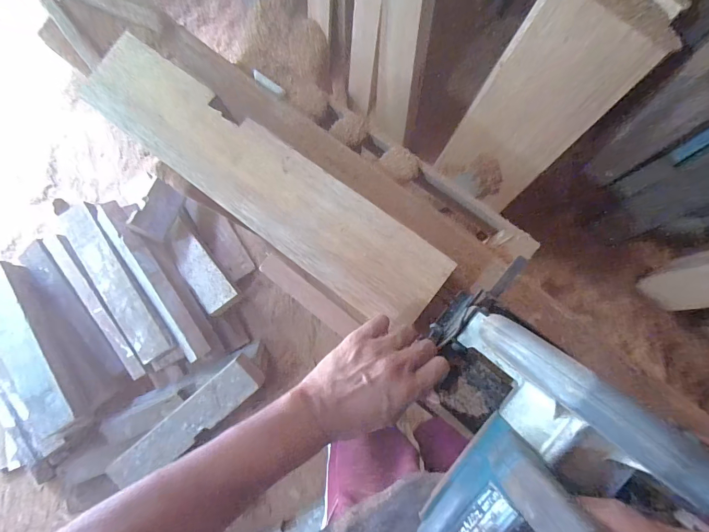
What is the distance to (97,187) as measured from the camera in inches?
52.07

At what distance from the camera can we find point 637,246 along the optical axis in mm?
1006

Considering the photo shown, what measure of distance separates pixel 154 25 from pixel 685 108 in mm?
983

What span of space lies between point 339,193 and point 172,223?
0.886 metres

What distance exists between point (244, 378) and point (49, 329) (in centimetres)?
60.3

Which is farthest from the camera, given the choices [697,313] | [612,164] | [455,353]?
[697,313]

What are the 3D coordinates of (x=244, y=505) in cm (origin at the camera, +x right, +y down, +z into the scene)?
(-8.6, 18.7, 28.1)

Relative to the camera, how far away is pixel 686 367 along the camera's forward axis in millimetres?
996

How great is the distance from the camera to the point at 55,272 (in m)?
1.155

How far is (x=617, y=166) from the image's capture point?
88.8 cm

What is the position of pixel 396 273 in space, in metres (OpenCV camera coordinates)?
(0.049, 0.009, 0.421)

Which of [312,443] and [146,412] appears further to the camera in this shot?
[146,412]

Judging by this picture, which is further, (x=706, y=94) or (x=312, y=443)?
(x=706, y=94)

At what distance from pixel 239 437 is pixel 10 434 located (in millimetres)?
1225

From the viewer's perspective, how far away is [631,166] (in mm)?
861

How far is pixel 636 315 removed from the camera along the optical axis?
3.220 feet

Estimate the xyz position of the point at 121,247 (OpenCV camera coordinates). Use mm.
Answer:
(-713, -57, 1101)

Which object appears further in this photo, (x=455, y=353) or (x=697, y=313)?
(x=697, y=313)

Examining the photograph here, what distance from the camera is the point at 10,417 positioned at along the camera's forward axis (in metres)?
1.108

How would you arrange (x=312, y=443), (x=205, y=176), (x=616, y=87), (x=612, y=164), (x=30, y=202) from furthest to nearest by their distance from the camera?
(x=30, y=202) → (x=612, y=164) → (x=616, y=87) → (x=205, y=176) → (x=312, y=443)

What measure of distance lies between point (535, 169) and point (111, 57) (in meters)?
0.806

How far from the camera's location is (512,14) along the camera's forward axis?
2.858 feet

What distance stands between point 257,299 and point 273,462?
38.20 inches
